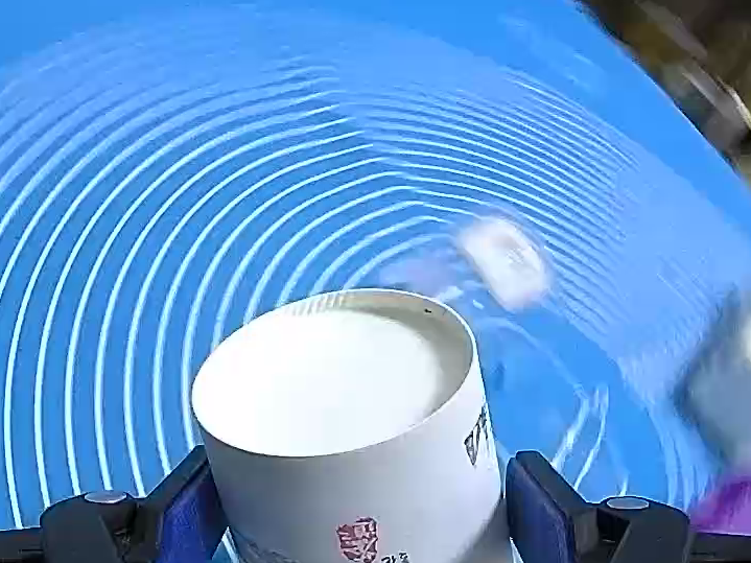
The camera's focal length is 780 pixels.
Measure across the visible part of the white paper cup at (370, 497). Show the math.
True span ≈ 4.3 cm
Opposite edges: (230, 527), (498, 470)
Apparent span = sqrt((498 - 230)^2 + (527 - 470)^2) = 274 px
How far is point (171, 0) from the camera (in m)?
0.365
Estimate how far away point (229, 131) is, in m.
0.319
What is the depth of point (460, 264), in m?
0.326
